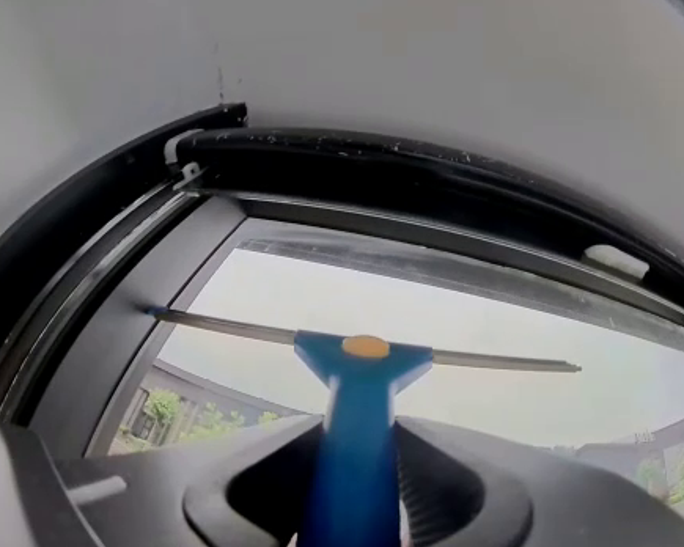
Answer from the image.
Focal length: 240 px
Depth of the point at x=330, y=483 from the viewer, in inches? 2.6 in
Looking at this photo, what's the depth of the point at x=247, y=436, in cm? 7.0 cm
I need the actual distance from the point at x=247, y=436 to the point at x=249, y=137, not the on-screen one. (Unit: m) 0.196 m
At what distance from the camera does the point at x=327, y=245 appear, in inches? 10.0 in
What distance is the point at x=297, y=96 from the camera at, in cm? 26.3 cm
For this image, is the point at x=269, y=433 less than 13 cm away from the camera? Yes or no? yes
